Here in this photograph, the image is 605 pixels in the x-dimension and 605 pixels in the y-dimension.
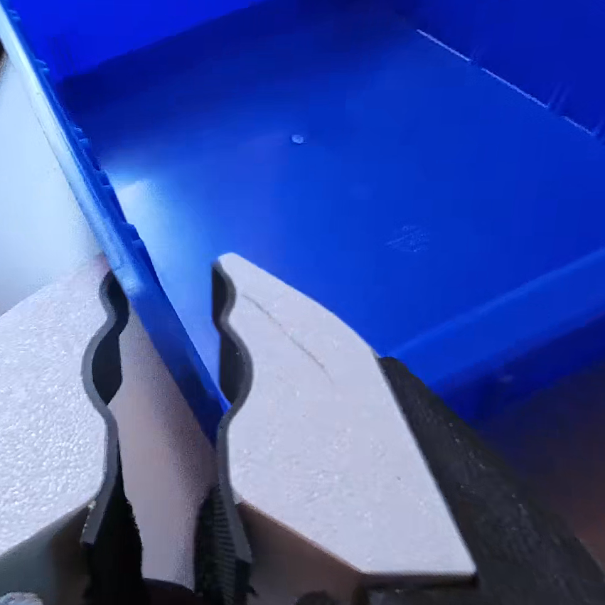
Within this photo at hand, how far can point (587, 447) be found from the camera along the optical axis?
7.11 inches

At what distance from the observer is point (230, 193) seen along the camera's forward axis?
243mm

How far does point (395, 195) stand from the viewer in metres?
0.238

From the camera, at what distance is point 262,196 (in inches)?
9.48

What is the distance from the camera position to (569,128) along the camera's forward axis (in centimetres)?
25.6

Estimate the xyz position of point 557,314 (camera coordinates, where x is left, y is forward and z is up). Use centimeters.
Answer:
(-5.1, 13.5, -0.2)

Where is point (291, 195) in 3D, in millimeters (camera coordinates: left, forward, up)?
(7, 241, 44)

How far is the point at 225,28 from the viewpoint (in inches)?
12.66

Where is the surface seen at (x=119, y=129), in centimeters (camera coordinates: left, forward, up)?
(9.2, 27.4, 8.7)

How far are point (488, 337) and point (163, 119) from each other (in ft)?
0.672

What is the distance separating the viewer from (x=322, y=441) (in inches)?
3.21

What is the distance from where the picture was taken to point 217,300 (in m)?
0.119

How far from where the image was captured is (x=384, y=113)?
0.269 m
